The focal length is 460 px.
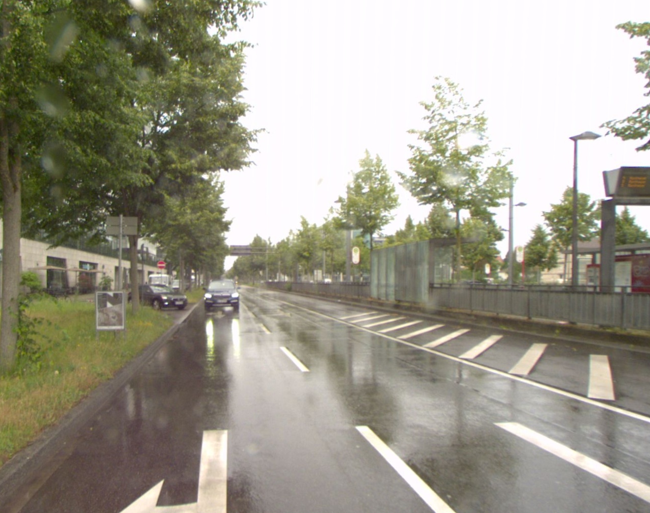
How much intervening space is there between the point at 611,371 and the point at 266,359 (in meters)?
6.11

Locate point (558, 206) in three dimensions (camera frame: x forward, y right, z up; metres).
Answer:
(29.33, 12.31, 2.63)

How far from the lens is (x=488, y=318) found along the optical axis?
15.4m

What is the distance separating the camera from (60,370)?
673 cm

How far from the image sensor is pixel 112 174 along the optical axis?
346 inches

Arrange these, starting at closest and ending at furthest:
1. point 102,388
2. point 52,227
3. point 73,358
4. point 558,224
point 102,388 < point 73,358 < point 52,227 < point 558,224

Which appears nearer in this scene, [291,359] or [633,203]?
[291,359]

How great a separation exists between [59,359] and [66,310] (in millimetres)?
12110

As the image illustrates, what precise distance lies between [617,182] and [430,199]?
6597 millimetres

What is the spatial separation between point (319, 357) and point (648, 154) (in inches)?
285

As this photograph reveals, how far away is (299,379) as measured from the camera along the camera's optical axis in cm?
761

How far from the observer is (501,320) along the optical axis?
1472 centimetres

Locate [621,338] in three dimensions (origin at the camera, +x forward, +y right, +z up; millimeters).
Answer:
(10738, 5723, -1705)

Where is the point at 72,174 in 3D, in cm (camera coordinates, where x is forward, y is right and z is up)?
(778, -467, 152)

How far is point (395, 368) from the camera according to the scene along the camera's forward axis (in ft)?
29.1

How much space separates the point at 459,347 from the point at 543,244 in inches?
1724

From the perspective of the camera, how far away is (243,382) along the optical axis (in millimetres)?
7469

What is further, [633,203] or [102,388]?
[633,203]

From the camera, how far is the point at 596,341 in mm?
11246

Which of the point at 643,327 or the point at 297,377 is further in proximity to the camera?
the point at 643,327

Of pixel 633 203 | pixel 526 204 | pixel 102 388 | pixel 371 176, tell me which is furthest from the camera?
pixel 526 204

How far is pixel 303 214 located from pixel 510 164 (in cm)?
3128

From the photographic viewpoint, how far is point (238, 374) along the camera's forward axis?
811 centimetres
